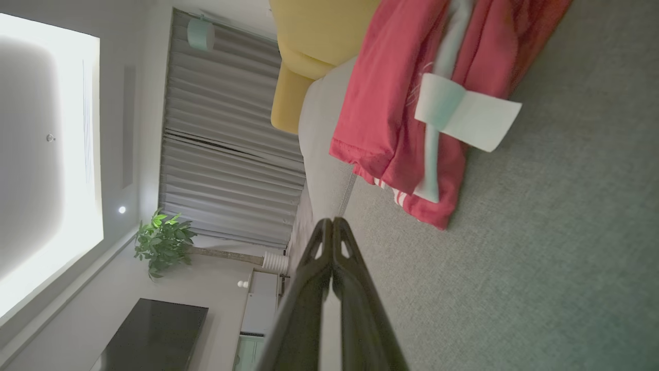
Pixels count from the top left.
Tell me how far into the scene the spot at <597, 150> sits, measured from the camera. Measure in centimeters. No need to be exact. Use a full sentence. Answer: In this image, the depth of the spot at <597, 150> is roughly 10cm.
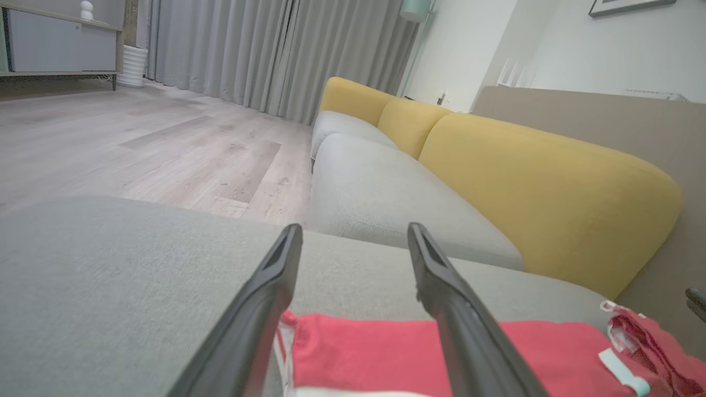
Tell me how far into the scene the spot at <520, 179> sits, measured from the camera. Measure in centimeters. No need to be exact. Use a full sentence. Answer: In this image, the depth of the spot at <520, 179> is roughly 88cm.
